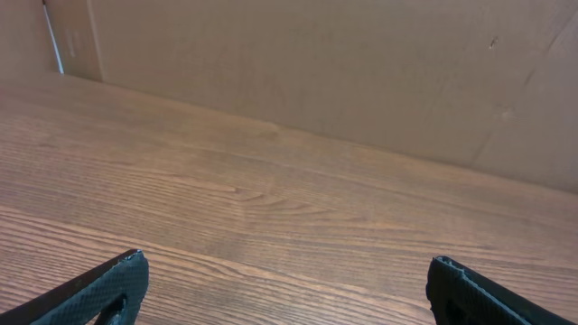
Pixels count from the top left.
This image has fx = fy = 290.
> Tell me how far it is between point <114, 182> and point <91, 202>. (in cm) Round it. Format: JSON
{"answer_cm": 4}
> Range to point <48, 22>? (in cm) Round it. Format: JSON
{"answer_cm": 58}
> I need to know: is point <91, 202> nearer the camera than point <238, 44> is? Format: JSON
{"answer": true}
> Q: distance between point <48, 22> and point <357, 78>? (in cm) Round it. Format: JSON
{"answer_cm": 62}
